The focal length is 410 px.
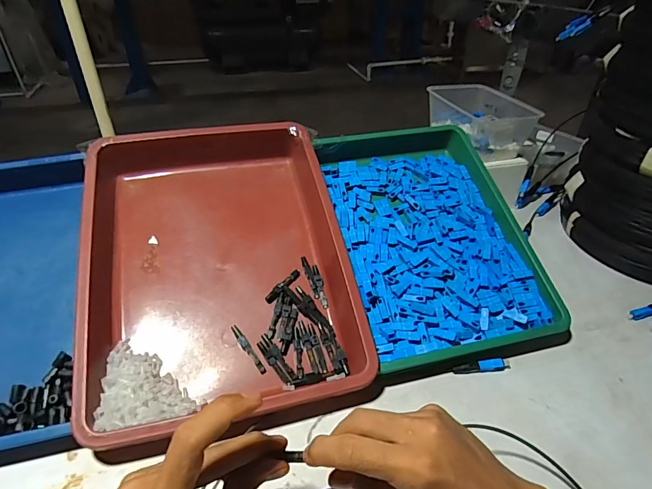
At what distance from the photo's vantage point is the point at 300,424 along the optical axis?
0.389 meters

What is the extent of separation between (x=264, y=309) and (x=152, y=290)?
0.411ft

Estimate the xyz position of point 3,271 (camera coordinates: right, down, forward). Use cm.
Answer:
(-34.8, 2.9, 44.6)

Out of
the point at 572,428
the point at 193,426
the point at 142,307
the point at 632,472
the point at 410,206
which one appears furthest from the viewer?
the point at 410,206

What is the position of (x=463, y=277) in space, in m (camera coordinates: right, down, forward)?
(0.161, 0.039, 0.485)

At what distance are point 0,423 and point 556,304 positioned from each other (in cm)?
56.0

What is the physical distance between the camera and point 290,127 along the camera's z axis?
0.541 metres

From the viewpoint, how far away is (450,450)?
24.8 cm

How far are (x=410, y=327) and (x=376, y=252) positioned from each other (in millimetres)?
104

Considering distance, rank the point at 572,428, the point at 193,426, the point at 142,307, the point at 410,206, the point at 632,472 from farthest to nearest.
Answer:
the point at 410,206, the point at 142,307, the point at 572,428, the point at 632,472, the point at 193,426

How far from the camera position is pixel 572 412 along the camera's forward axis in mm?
392

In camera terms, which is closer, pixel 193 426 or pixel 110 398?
pixel 193 426

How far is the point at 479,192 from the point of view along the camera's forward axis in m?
0.554

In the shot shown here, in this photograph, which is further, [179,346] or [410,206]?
[410,206]

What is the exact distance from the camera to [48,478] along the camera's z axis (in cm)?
34.2

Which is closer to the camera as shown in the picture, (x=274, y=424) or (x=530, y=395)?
(x=274, y=424)

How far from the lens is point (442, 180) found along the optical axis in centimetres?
56.5

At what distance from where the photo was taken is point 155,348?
42.4cm

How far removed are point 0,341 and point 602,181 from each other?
73.1cm

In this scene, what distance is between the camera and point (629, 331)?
1.571 ft

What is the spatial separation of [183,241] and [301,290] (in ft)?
0.505

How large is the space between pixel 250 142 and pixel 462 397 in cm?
39.9

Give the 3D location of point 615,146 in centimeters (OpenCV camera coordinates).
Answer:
(37.1, -12.5, 52.9)
